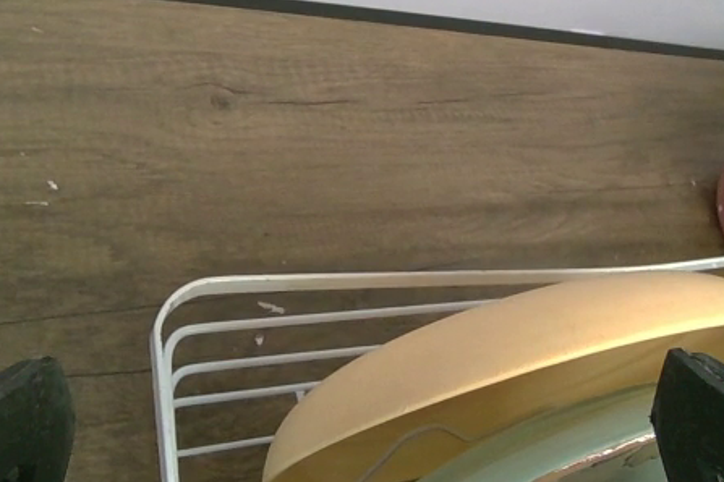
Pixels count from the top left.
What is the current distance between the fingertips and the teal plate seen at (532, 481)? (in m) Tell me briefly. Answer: It's 0.077 m.
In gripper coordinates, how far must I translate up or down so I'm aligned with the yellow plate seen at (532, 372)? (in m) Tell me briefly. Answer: It's 0.046 m down in the gripper's frame.
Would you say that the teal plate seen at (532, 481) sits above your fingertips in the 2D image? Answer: No.
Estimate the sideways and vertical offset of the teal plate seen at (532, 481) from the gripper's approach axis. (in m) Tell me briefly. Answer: Go 0.040 m right and 0.058 m down.
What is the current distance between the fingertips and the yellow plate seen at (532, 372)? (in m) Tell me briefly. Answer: It's 0.083 m.
